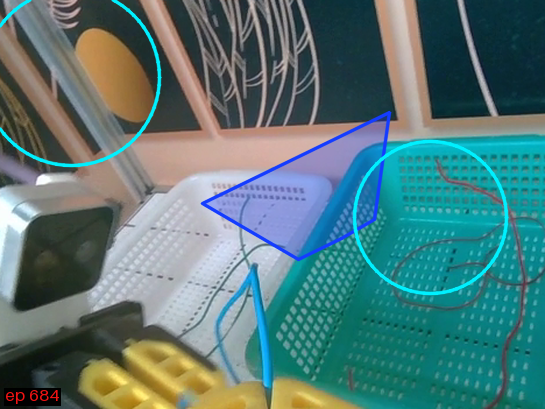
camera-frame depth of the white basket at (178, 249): 692 mm.
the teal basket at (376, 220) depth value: 598 mm.
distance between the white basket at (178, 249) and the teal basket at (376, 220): 296 mm.
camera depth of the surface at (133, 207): 996 mm.
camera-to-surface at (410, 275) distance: 545 mm.
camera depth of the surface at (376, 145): 595 mm.
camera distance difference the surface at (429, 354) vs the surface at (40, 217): 302 mm.
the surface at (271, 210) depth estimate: 655 mm.
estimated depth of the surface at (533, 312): 454 mm.
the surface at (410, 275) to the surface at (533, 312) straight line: 134 mm.
